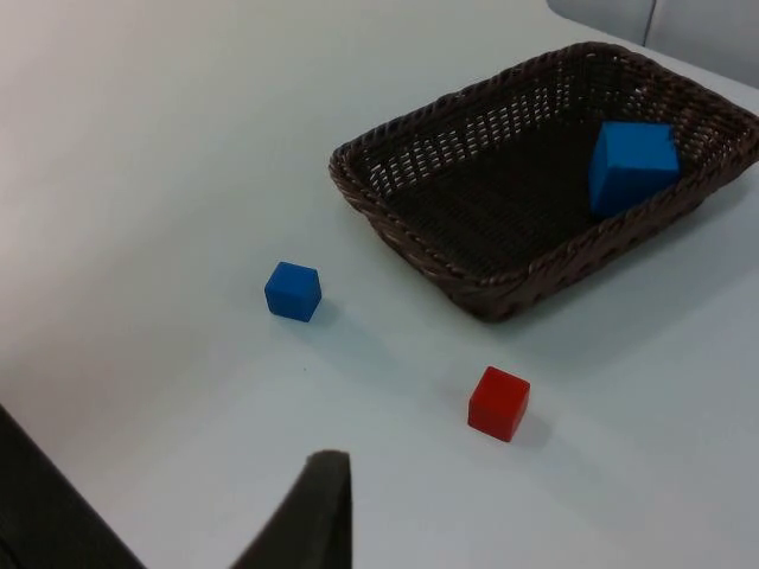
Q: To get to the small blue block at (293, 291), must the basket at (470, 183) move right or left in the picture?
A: Left
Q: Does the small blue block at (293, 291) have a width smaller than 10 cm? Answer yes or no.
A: Yes
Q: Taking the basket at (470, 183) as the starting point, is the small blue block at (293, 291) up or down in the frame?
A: Down
